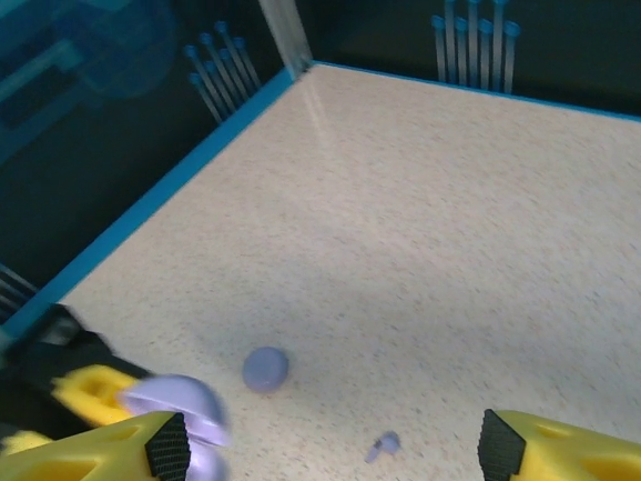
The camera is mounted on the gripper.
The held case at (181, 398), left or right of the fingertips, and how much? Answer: Left by 2 in.
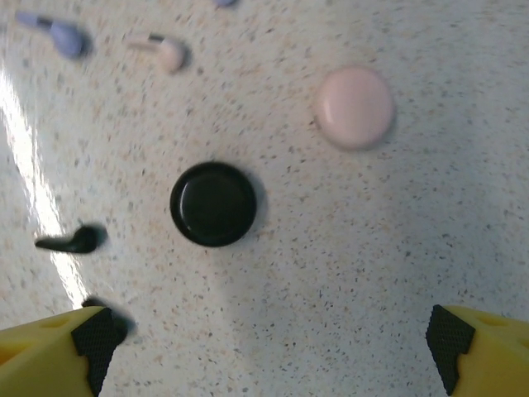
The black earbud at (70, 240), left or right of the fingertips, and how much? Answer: Left by 4 in.
